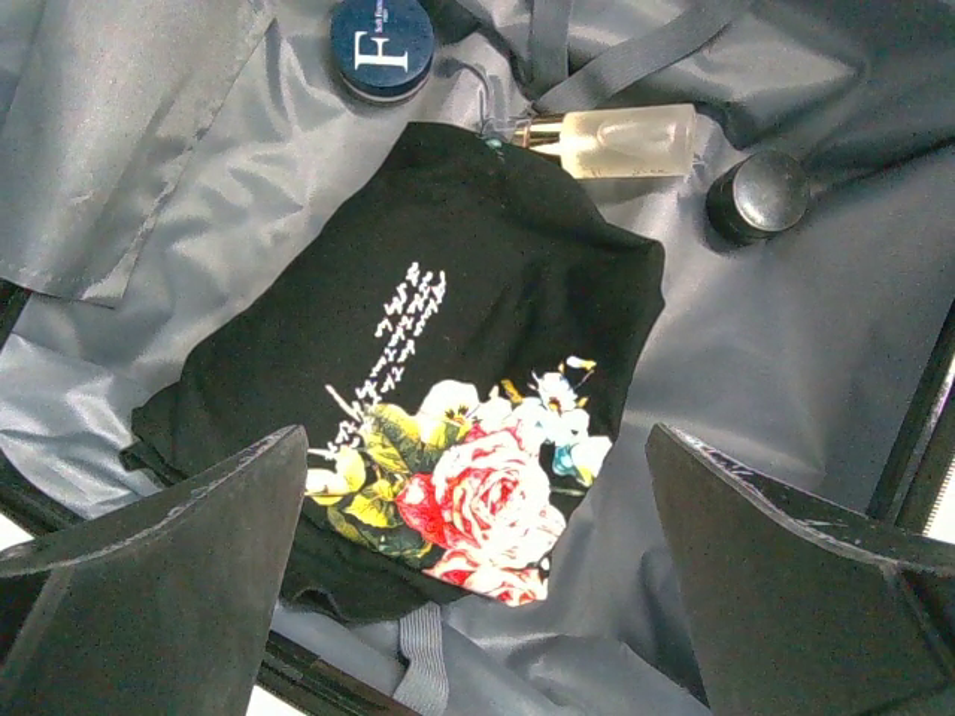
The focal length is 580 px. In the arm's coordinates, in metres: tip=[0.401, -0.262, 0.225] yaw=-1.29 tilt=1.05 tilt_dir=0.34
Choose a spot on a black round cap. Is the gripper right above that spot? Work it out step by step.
Black round cap: pixel (758, 194)
Going straight down, the gripper lands at: (512, 445)
Gap right in the image: about 0.138 m
Gap up in the image: about 0.134 m
Image right, in the arm's axes = (cos(yaw), sin(yaw)) = (cos(-1.29), sin(-1.29)) = (0.277, -0.961)
Image up, in the arm's axes = (-sin(yaw), cos(yaw)) = (0.961, 0.277)
Move = gap right * image right + gap up * image up = 0.138 * (0.277, -0.961) + 0.134 * (0.961, 0.277) = (0.167, -0.096) m
Goal = tip + move = (0.401, -0.262) + (0.167, -0.096) = (0.568, -0.358) m
Distance to move = sqrt(0.167^2 + (-0.096)^2) = 0.193 m
Lined up (within 0.02 m)? 0.193 >= 0.02, so no
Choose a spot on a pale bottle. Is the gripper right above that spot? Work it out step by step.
Pale bottle: pixel (627, 142)
Going straight down, the gripper lands at: (512, 445)
Gap right in the image: about 0.066 m
Gap up in the image: about 0.164 m
Image right, in the arm's axes = (cos(yaw), sin(yaw)) = (cos(-1.29), sin(-1.29)) = (0.277, -0.961)
Image up, in the arm's axes = (-sin(yaw), cos(yaw)) = (0.961, 0.277)
Move = gap right * image right + gap up * image up = 0.066 * (0.277, -0.961) + 0.164 * (0.961, 0.277) = (0.176, -0.018) m
Goal = tip + move = (0.401, -0.262) + (0.176, -0.018) = (0.577, -0.280) m
Distance to move = sqrt(0.176^2 + (-0.018)^2) = 0.177 m
Lined up (within 0.02 m)? 0.177 >= 0.02, so no
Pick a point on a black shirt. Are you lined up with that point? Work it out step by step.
Black shirt: pixel (448, 299)
Going straight down, the gripper lands at: (512, 445)
Gap right in the image: about -0.034 m
Gap up in the image: about 0.081 m
Image right, in the arm's axes = (cos(yaw), sin(yaw)) = (cos(-1.29), sin(-1.29)) = (0.277, -0.961)
Image up, in the arm's axes = (-sin(yaw), cos(yaw)) = (0.961, 0.277)
Move = gap right * image right + gap up * image up = -0.034 * (0.277, -0.961) + 0.081 * (0.961, 0.277) = (0.068, 0.055) m
Goal = tip + move = (0.401, -0.262) + (0.068, 0.055) = (0.469, -0.207) m
Distance to move = sqrt(0.068^2 + 0.055^2) = 0.087 m
Lined up (within 0.02 m)? 0.087 >= 0.02, so no
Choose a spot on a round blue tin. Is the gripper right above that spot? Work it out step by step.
Round blue tin: pixel (382, 45)
Going straight down, the gripper lands at: (512, 445)
Gap right in the image: about -0.076 m
Gap up in the image: about 0.245 m
Image right, in the arm's axes = (cos(yaw), sin(yaw)) = (cos(-1.29), sin(-1.29)) = (0.277, -0.961)
Image up, in the arm's axes = (-sin(yaw), cos(yaw)) = (0.961, 0.277)
Move = gap right * image right + gap up * image up = -0.076 * (0.277, -0.961) + 0.245 * (0.961, 0.277) = (0.214, 0.141) m
Goal = tip + move = (0.401, -0.262) + (0.214, 0.141) = (0.615, -0.121) m
Distance to move = sqrt(0.214^2 + 0.141^2) = 0.256 m
Lined up (within 0.02 m)? 0.256 >= 0.02, so no
